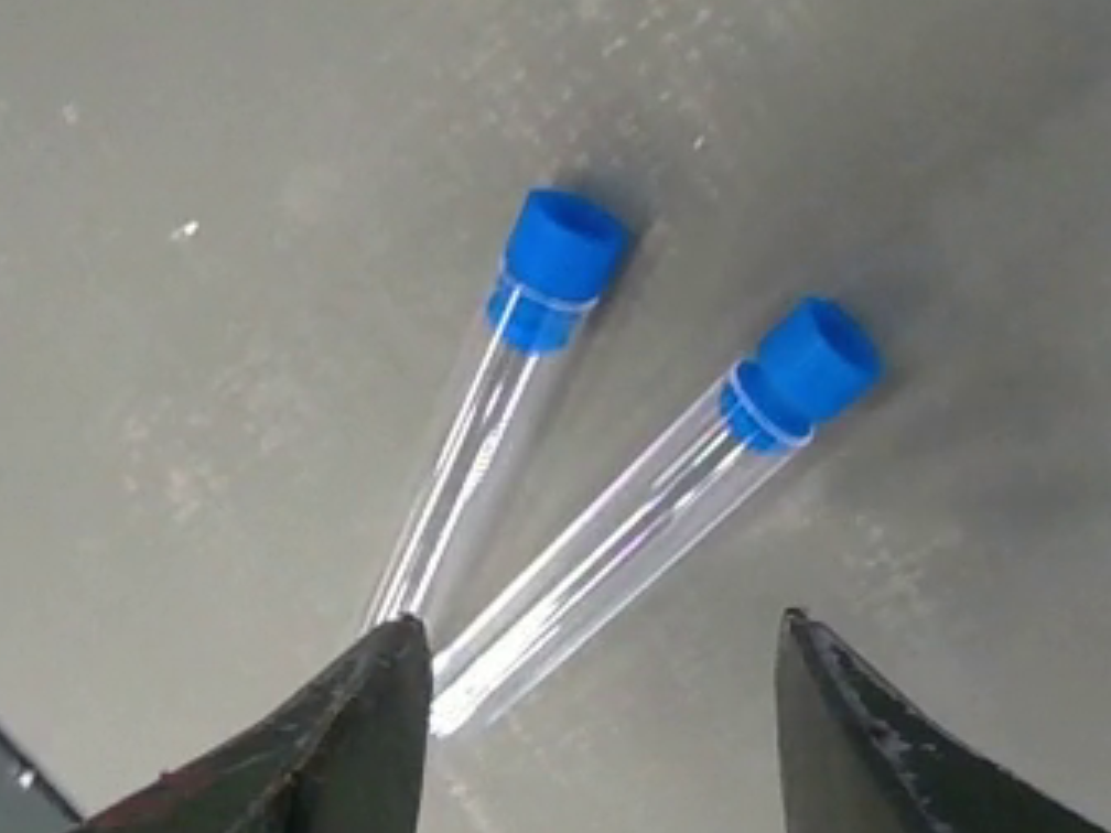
If someone meant to list the blue cap located at (815, 365) and the blue-capped test tube located at (563, 242) from left to right but mistakenly went right to left, which would they name first, the blue-capped test tube located at (563, 242) or the blue cap located at (815, 365)?
Answer:
The blue cap.
If this photo were printed on thin paper, held up to a light and viewed from the back, on which side would the blue cap located at (815, 365) be: left or right?
Answer:
Left.
